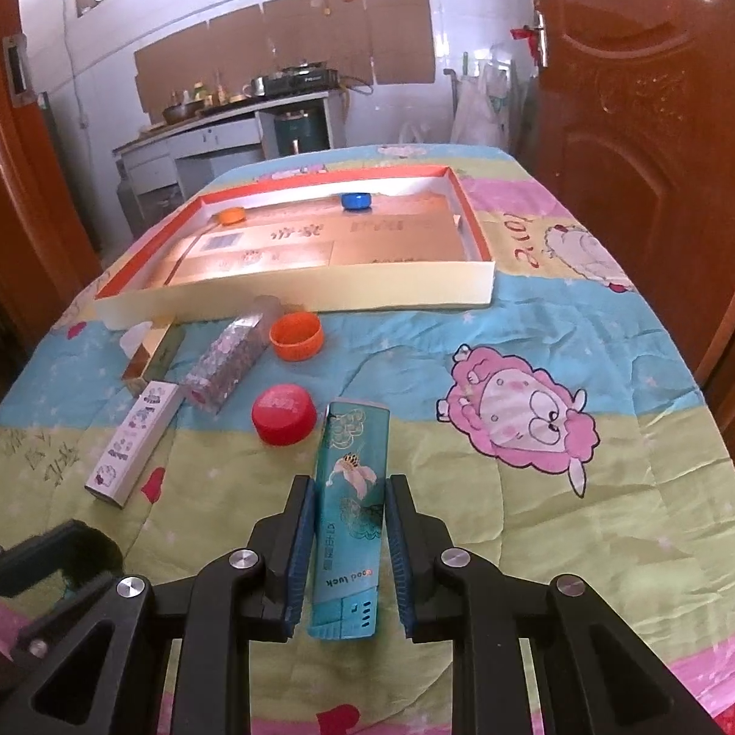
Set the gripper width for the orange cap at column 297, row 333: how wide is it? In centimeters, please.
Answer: approx. 3.0 centimeters
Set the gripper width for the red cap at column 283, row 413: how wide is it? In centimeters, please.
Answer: approx. 2.9 centimeters
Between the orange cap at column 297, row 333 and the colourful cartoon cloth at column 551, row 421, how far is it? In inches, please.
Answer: approx. 5.7 inches
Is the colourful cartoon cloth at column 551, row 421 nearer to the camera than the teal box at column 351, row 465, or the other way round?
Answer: the teal box
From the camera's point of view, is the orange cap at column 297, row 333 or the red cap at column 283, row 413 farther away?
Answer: the orange cap
